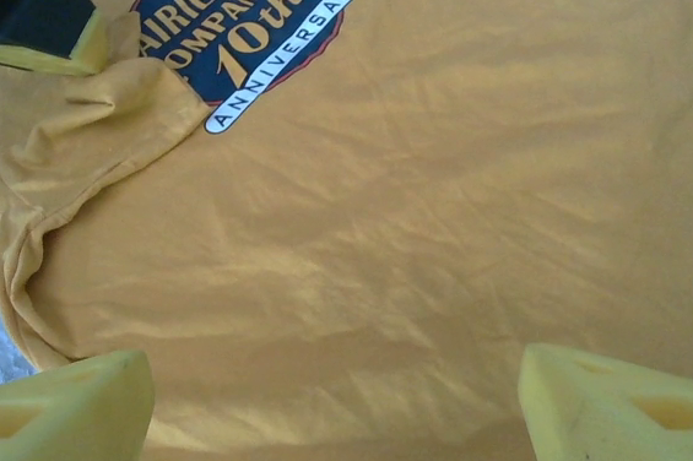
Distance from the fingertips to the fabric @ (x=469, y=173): 0.176 m.
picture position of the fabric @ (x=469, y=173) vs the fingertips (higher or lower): Higher.
